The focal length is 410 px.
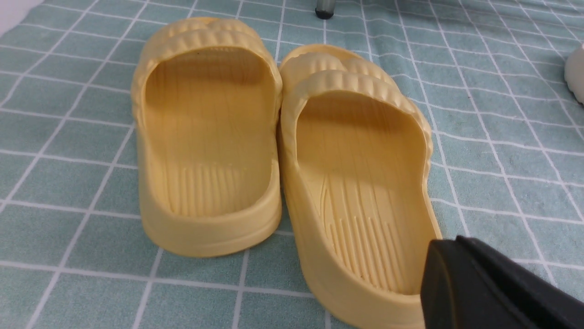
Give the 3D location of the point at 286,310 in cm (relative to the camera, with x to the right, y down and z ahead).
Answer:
(-0.5, 7.5, 22.0)

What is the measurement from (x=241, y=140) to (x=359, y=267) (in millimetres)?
117

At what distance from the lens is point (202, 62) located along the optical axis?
1.064 feet

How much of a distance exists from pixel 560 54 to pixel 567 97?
0.352 ft

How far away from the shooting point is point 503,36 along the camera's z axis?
515 mm

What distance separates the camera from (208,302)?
0.710 feet

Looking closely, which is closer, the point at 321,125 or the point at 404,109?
the point at 404,109

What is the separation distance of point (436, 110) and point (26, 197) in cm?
32.3

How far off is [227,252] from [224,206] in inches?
1.13

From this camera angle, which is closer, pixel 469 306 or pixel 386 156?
pixel 469 306

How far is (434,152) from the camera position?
0.331 meters

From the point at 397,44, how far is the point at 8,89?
14.51 inches

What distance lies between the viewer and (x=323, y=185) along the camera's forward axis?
0.878ft

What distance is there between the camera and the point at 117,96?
0.324m

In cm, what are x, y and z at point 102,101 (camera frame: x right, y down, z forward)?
(-14.7, -5.2, 31.7)

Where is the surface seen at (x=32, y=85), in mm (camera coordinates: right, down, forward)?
(-202, -64, 318)

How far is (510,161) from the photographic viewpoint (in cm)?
33.7

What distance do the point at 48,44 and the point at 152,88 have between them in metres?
0.143

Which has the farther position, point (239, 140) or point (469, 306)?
point (239, 140)

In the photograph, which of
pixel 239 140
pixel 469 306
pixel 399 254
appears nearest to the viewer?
pixel 469 306

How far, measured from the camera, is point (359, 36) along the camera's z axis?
0.458m

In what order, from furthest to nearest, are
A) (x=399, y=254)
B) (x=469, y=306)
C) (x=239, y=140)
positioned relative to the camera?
(x=239, y=140) → (x=399, y=254) → (x=469, y=306)

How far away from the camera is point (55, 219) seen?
0.783 ft
